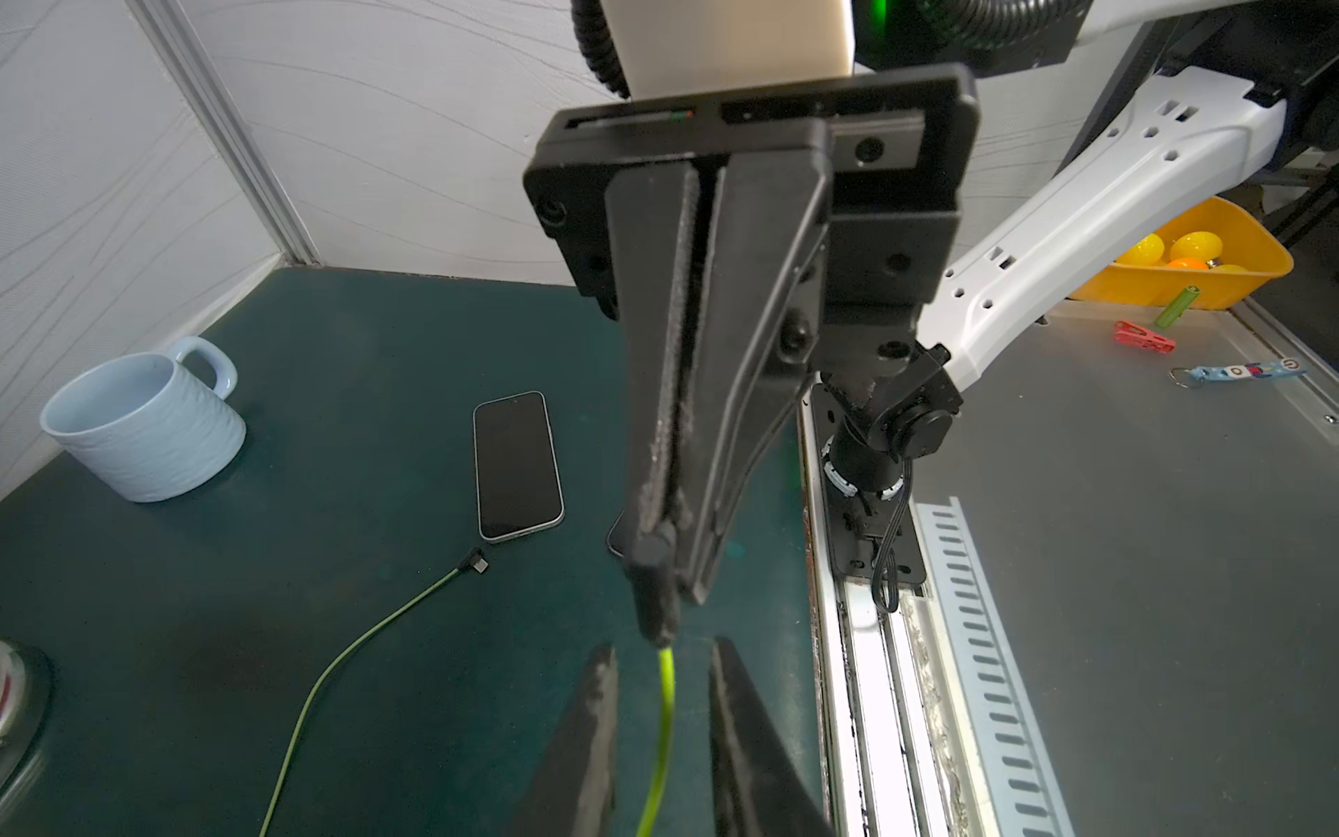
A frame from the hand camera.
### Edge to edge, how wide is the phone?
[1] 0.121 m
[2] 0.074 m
2

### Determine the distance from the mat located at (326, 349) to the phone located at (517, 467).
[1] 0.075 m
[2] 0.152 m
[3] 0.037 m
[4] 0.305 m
4

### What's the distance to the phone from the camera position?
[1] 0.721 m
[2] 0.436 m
2

